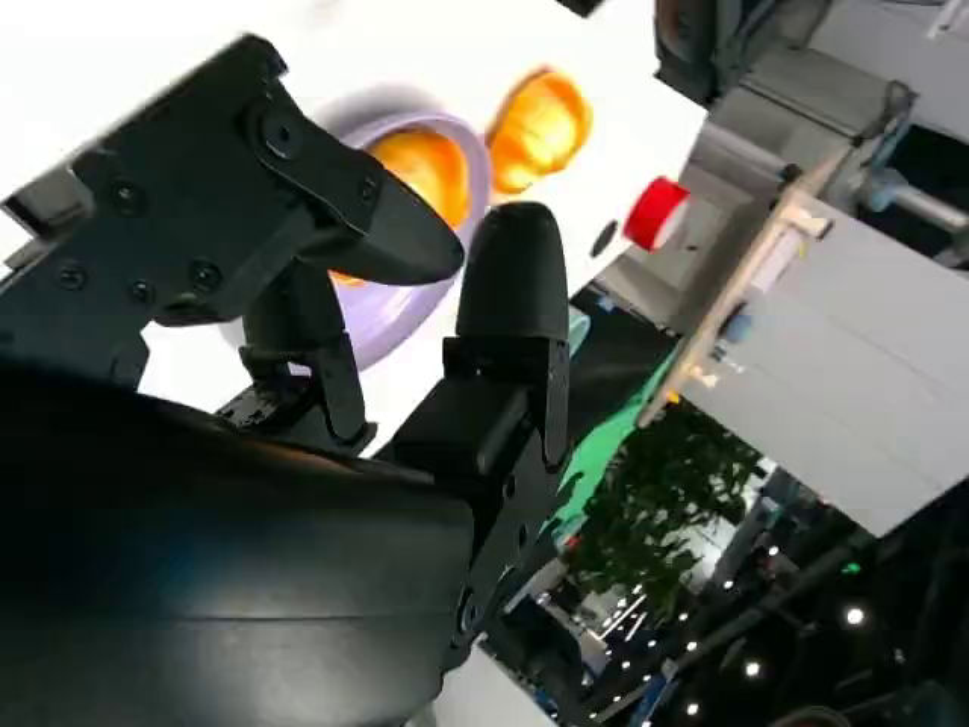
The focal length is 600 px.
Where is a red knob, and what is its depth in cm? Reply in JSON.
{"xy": [654, 212], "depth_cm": 76.8}
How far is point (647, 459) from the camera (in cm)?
360.6
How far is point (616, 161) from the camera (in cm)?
63.8
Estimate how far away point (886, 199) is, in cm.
201.7
